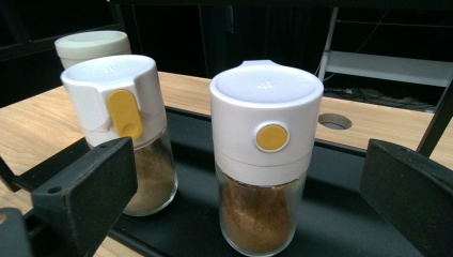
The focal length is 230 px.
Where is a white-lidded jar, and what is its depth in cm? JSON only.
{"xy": [266, 93], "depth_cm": 11.3}
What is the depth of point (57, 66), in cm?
102.2
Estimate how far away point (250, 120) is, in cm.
10.7
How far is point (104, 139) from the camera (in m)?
0.15
